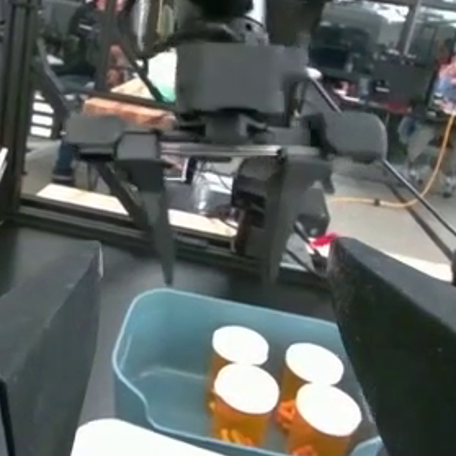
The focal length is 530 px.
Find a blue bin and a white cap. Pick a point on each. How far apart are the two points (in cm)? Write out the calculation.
Blue bin: pixel (174, 317), depth ≈ 48.2 cm
White cap: pixel (247, 389), depth ≈ 38.8 cm
Offset across the image ≈ 6.1 cm
Depth offset = 48.2 - 38.8 = 9.4 cm
Straight-line distance = sqrt(offset across the image^2 + depth offset^2) = sqrt(6.1^2 + 9.4^2) = 11.2 cm
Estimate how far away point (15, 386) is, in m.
0.060
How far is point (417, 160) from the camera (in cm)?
426.4
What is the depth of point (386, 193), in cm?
418.2
